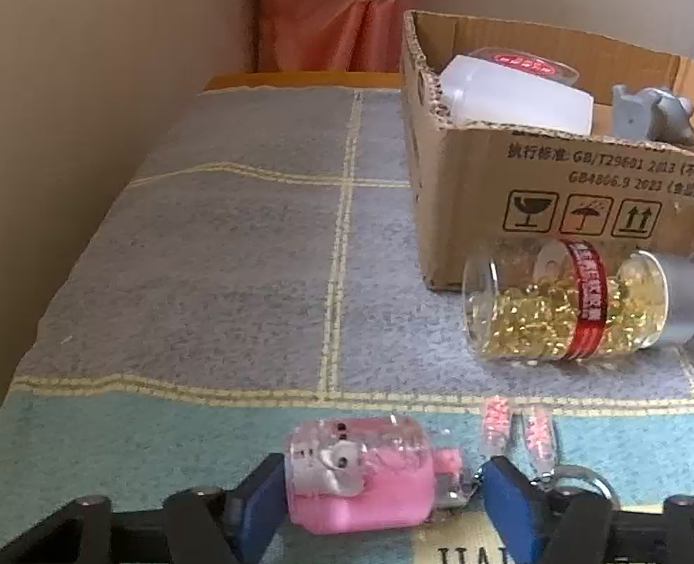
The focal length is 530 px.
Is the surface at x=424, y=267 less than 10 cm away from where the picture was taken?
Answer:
no
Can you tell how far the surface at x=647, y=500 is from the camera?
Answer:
I'd estimate 14.5 cm.
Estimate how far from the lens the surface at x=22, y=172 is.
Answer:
Close to 27.6 cm.
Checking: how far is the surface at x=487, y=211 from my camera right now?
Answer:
Looks like 19.2 cm.
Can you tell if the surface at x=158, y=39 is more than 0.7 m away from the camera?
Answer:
no
